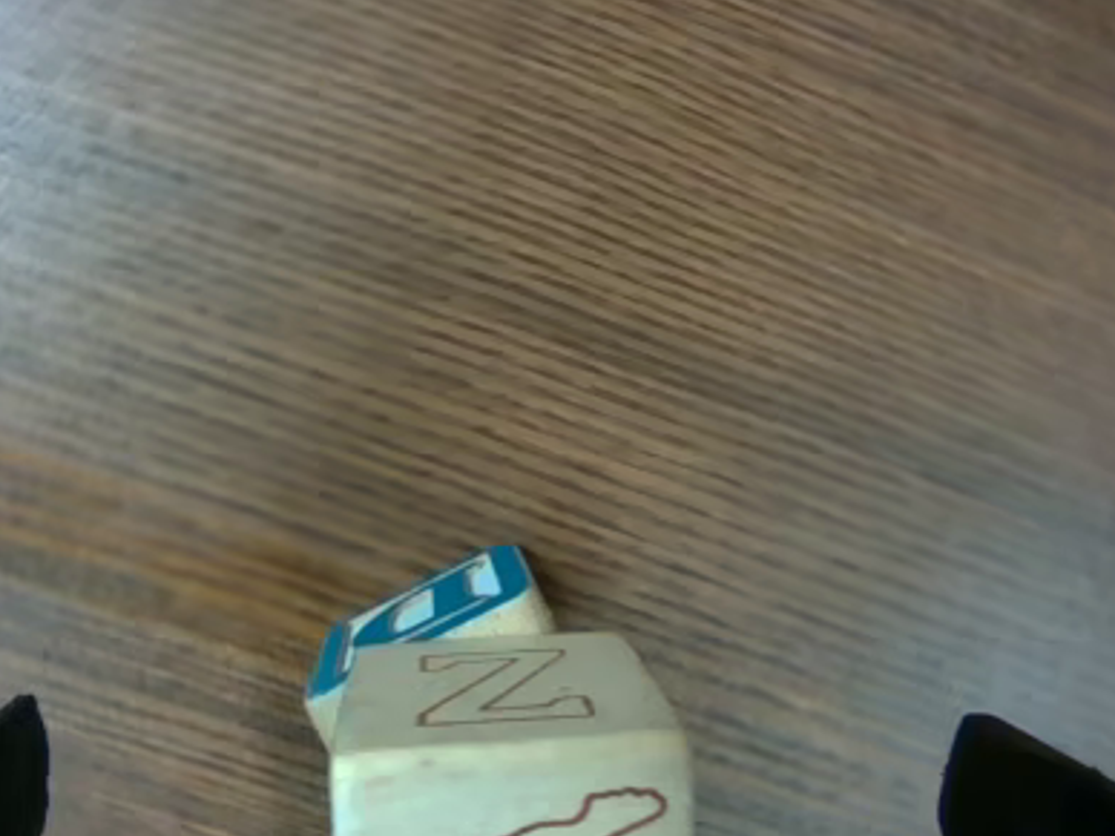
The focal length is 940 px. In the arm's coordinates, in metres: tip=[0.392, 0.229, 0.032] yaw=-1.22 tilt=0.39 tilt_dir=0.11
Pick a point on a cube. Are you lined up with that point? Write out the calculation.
Cube: pixel (512, 788)
Spot straight below the gripper: (492, 758)
Offset right in the picture ≈ 0.001 m
Offset up in the picture ≈ 0.003 m
Picture right, in the arm's axes = (cos(yaw), sin(yaw)) = (cos(-1.22), sin(-1.22)) = (0.344, -0.939)
Picture up, in the arm's axes = (-sin(yaw), cos(yaw)) = (0.939, 0.344)
Move = offset right × picture right + offset up × picture up = 0.001 × (0.344, -0.939) + 0.003 × (0.939, 0.344) = (0.003, 0.000) m
Goal = tip + move = (0.392, 0.229) + (0.003, 0.000) = (0.395, 0.229) m
Distance to move = √(0.003² + 0.000²) = 0.003 m
Lined up (within 0.02 m)? 0.003 < 0.02, so yes
